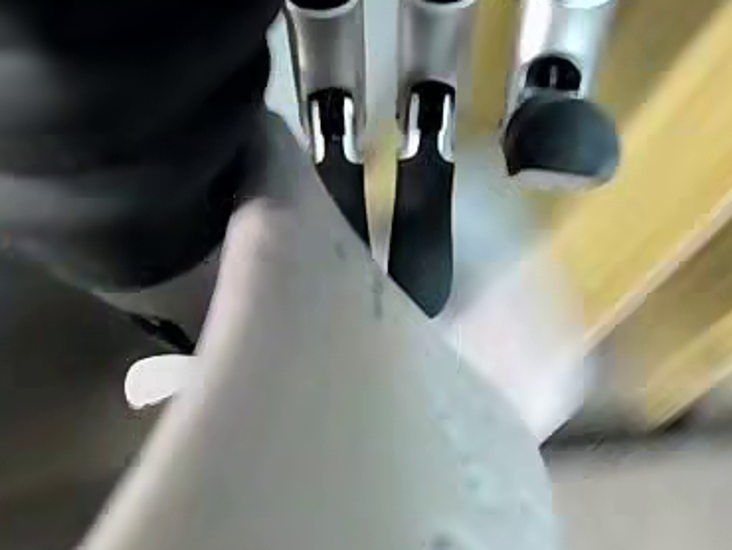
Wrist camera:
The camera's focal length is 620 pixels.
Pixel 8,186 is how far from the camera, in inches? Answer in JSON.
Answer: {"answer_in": 2.3}
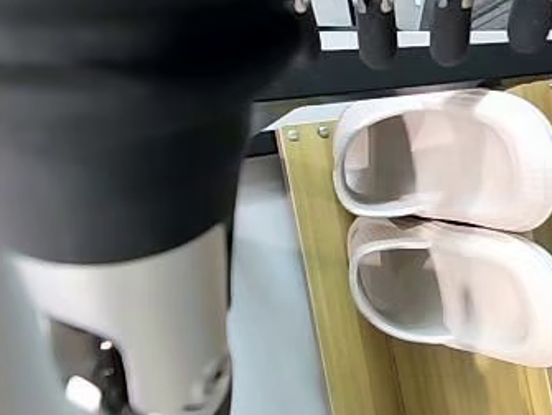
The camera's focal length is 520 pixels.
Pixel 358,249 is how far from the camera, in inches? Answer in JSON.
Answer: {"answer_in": 15.2}
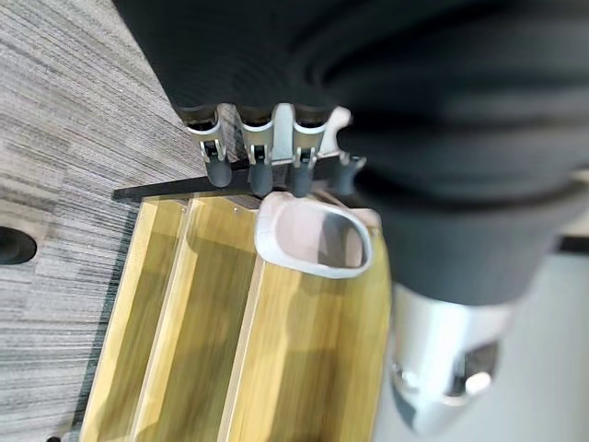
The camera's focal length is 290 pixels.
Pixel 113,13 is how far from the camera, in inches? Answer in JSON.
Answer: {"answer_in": 20.6}
